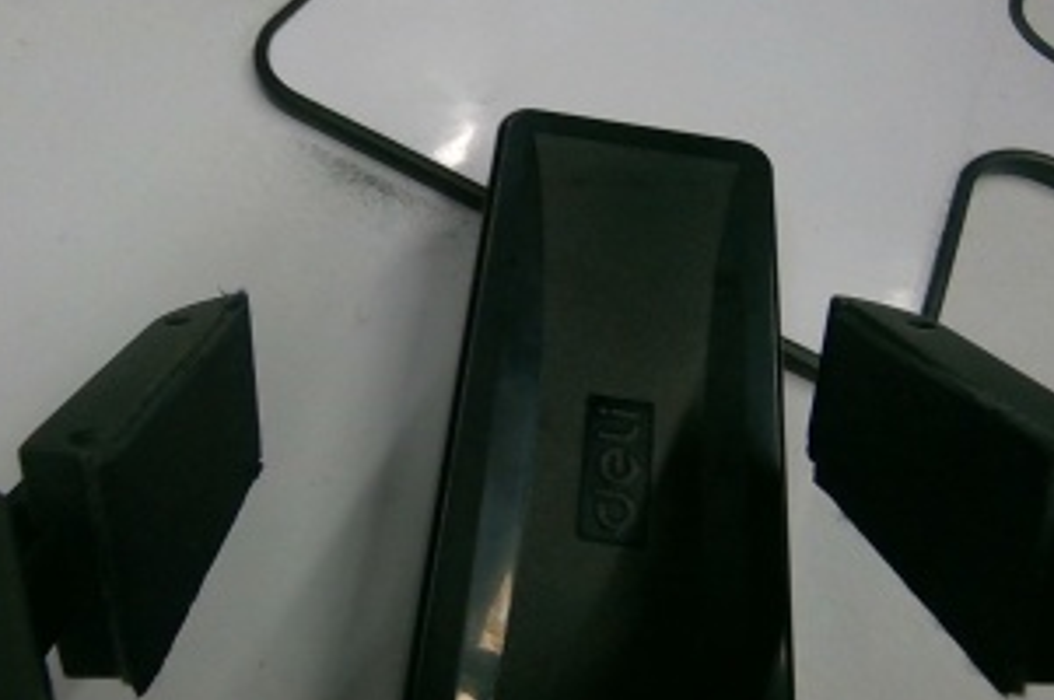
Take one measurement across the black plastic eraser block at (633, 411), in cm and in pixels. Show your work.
True size ≈ 4.1 cm
Edge pixels: (456, 411), (779, 411)
Size in the image = 779 − 456 = 323 px
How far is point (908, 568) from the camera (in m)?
0.079
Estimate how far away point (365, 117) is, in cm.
17.4
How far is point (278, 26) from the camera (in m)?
0.186
